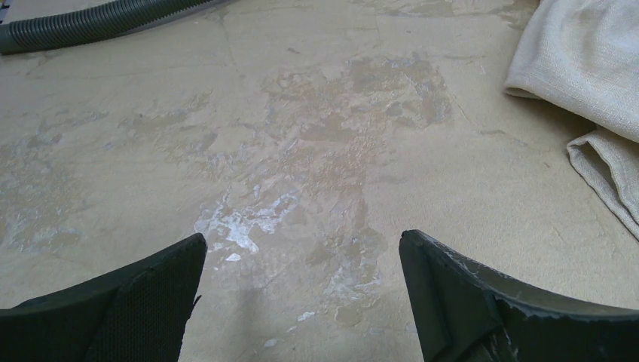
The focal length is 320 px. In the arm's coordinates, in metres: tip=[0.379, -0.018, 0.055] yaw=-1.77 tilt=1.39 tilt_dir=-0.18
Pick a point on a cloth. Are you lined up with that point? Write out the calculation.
Cloth: at (576, 60)
Spot straight below the gripper: (315, 268)
Offset right in the picture ≈ 0.180 m
Offset up in the picture ≈ 0.131 m
Picture right, in the arm's axes = (cos(yaw), sin(yaw)) = (cos(-1.77), sin(-1.77)) = (-0.198, -0.980)
Picture up, in the arm's axes = (-sin(yaw), cos(yaw)) = (0.980, -0.198)
Move = offset right · picture right + offset up · picture up = 0.180 · (-0.198, -0.980) + 0.131 · (0.980, -0.198) = (0.093, -0.202) m
Target = tip + move = (0.379, -0.018) + (0.093, -0.202) = (0.472, -0.220) m
Length of the move = √(0.093² + (-0.202)²) = 0.222 m
Lined up (within 0.02 m)? 0.222 ≥ 0.02, so no
